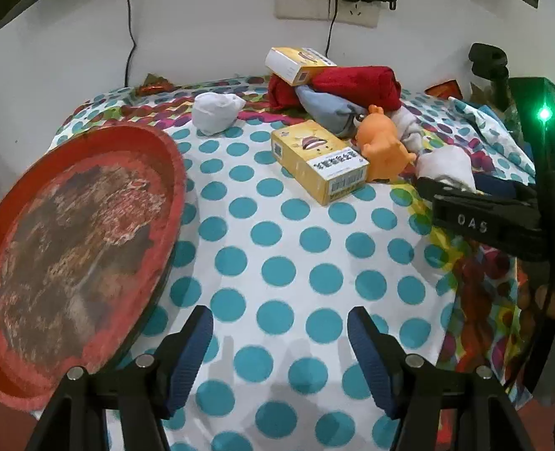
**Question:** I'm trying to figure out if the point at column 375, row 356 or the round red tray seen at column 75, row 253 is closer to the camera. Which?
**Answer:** Looks like the point at column 375, row 356.

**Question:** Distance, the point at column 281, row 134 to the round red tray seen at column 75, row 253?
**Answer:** 230 mm

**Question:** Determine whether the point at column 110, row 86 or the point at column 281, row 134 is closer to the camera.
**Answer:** It's the point at column 281, row 134.

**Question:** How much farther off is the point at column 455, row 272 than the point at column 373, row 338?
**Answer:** Around 85 mm, I think.

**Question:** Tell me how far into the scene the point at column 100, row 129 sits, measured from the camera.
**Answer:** Roughly 253 mm from the viewpoint.

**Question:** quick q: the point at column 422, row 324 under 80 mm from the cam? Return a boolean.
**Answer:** false

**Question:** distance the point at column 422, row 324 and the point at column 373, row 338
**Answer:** Around 99 mm.

